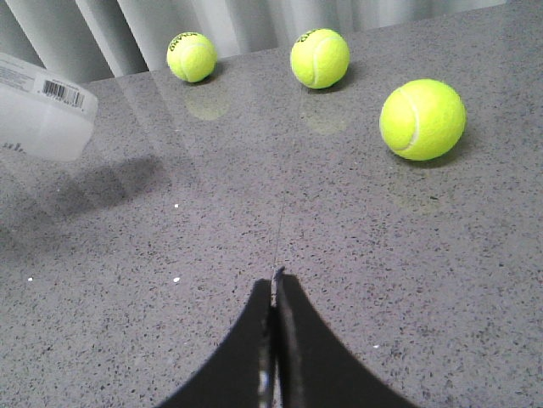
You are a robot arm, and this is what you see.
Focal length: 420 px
Always grabbing the leftmost remaining item in view, which of the tennis ball at (422, 115) or the yellow-green Wilson ball at (191, 55) gets picked second?
Answer:
the tennis ball
Dragging the tennis ball at (422, 115) to the right in the image: away from the centre or toward the centre?
Answer:
away from the centre
Suppose a cable pulls the yellow-green Wilson ball at (191, 55) and the tennis ball at (422, 115) toward the lens at the same speed. Does the tennis ball at (422, 115) arrive first?
Answer:
yes
